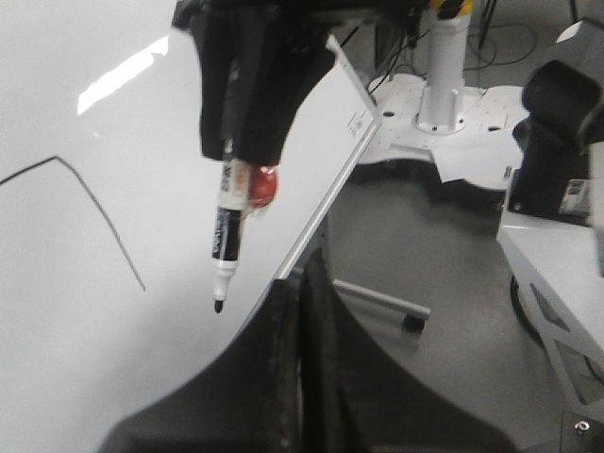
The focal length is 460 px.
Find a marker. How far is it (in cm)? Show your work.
Location: (233, 192)
Edge pixels: (215, 224), (241, 228)
Size in the image = sqrt((241 - 215)^2 + (228 - 224)^2) = 26 px
Physical size ≈ 1.3 cm
Depth = focal length * physical size / size in the image = 460 * 1.3 / 26 = 23.0 cm
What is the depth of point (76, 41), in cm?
45.8
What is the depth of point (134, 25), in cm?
50.2
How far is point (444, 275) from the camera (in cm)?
140.8
